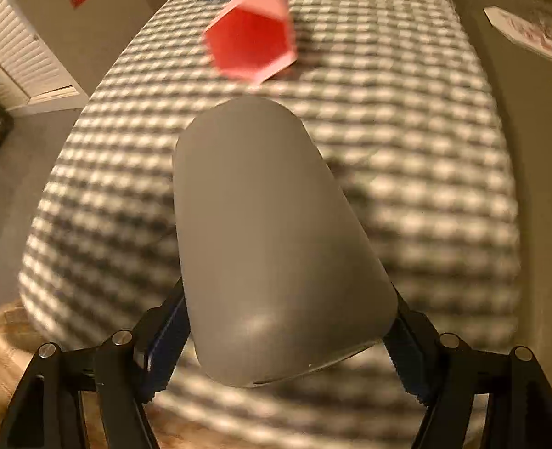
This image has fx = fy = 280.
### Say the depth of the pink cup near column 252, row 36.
169 millimetres

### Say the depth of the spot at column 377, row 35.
204 millimetres

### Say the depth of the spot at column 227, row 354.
67 millimetres

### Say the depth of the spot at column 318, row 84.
193 millimetres

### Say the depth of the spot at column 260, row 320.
64 millimetres

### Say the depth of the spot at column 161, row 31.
269 millimetres

